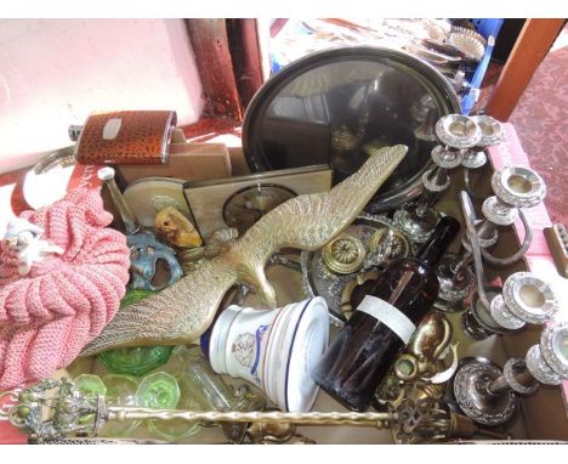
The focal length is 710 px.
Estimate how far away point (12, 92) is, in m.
0.956
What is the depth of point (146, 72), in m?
1.054
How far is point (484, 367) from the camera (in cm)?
80.3
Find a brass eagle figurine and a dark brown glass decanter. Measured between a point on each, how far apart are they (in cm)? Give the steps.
Brass eagle figurine: at (246, 261), depth: about 79.4 cm
Dark brown glass decanter: at (382, 323), depth: about 76.9 cm
Offset in the image plane: about 16.3 cm
Depth offset = 79.4 - 76.9 = 2.5 cm
Distance = sqrt(offset in the image plane^2 + depth offset^2) = sqrt(16.3^2 + 2.5^2) = 16.5 cm
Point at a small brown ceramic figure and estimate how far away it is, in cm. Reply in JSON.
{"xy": [177, 228], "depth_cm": 88.7}
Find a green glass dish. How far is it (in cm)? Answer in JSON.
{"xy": [137, 354], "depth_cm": 83.3}
